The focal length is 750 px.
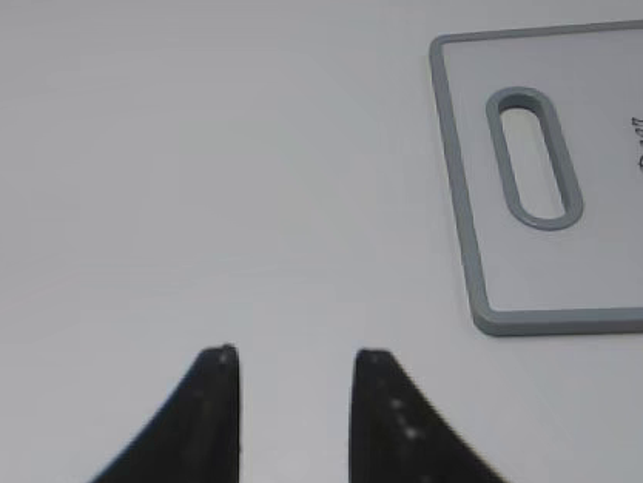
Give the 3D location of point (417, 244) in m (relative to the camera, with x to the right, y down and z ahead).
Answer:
(0.052, 0.002, 0.420)

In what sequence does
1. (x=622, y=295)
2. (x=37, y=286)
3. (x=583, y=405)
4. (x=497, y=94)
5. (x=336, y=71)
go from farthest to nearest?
1. (x=336, y=71)
2. (x=497, y=94)
3. (x=37, y=286)
4. (x=622, y=295)
5. (x=583, y=405)

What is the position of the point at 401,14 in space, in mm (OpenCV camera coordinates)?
(58, -164, 544)

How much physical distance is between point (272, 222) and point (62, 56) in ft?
0.759

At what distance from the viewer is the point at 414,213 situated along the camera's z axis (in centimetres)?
43.4

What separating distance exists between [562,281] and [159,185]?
9.33 inches

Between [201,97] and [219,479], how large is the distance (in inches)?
17.04

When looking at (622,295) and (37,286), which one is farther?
(37,286)

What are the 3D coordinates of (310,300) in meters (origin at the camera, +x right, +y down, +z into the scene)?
(-0.006, 0.031, 0.403)

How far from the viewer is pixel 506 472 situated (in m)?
0.344

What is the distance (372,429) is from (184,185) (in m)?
0.376

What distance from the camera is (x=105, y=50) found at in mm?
543

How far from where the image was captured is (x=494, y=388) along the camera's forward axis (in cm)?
36.8

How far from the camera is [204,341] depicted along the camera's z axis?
1.285ft

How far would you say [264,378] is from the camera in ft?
1.237

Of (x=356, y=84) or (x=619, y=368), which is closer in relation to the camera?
(x=619, y=368)

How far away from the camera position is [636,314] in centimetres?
37.9

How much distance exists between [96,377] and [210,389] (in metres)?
0.302

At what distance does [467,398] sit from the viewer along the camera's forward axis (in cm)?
36.5

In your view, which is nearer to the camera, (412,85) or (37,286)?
(37,286)

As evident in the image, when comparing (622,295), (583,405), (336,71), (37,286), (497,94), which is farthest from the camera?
(336,71)

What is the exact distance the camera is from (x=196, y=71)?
1.711ft

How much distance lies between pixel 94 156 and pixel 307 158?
138 mm
